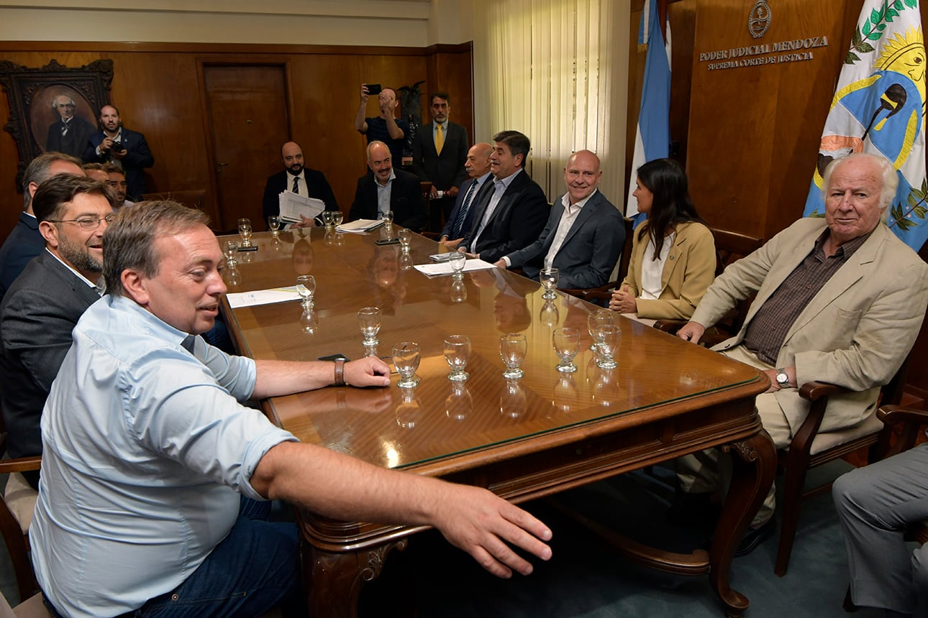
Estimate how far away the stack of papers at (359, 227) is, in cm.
426.2
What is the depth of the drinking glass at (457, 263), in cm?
279.3
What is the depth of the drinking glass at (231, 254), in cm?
348.5
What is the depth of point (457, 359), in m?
1.628
